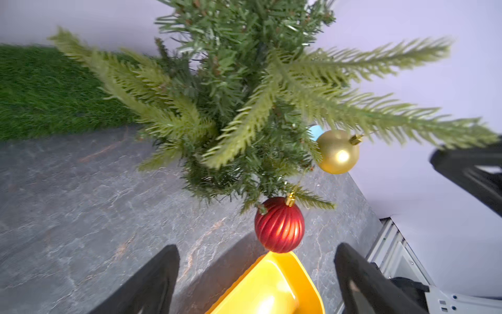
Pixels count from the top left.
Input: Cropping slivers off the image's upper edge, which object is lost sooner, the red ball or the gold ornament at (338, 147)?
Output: the gold ornament
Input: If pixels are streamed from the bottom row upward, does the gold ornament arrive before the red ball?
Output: no
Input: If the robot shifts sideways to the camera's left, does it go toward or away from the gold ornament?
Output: away from
